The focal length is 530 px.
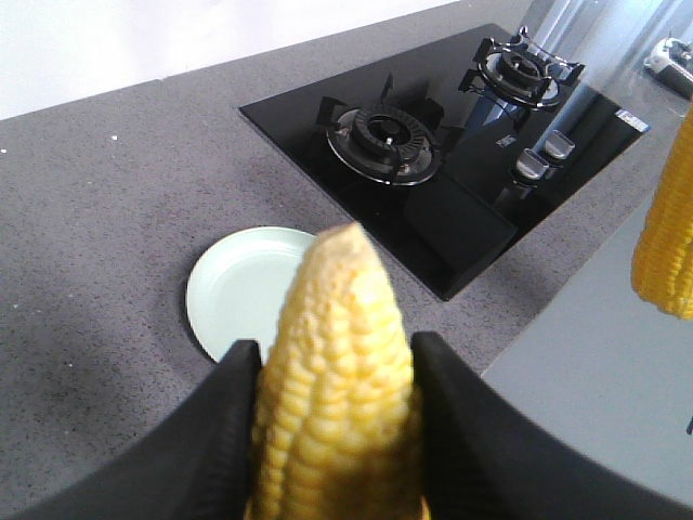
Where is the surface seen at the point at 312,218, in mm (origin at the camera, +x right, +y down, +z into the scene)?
(-30, -20, 673)

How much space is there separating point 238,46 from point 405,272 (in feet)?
1.489

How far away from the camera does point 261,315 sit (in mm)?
555

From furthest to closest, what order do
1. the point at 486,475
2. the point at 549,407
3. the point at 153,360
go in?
the point at 549,407 → the point at 153,360 → the point at 486,475

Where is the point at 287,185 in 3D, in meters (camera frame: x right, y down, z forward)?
(-0.064, -0.063, 0.699)

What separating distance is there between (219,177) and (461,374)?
61.0 centimetres

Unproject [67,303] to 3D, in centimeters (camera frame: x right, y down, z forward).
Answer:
(-25.8, 6.7, 51.5)

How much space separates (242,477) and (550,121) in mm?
997

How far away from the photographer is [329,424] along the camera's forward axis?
99 mm

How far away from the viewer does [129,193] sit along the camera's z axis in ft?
2.037

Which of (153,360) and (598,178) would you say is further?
(598,178)

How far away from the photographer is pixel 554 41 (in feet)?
3.968

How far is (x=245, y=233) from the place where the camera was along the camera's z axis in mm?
596

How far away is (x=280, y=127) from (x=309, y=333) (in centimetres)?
69.4

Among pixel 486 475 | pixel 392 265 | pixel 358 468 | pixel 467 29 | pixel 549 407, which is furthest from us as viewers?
pixel 549 407

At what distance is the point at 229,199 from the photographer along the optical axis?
65.6cm

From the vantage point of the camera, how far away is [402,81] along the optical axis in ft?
3.082

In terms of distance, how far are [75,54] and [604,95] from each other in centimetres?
97.1

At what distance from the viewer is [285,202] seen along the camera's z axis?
2.227ft

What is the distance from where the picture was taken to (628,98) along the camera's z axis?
44.15 inches

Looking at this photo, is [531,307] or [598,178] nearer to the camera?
[531,307]

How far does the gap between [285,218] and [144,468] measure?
1.932 ft

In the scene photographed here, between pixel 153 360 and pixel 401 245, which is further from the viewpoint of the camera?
pixel 401 245
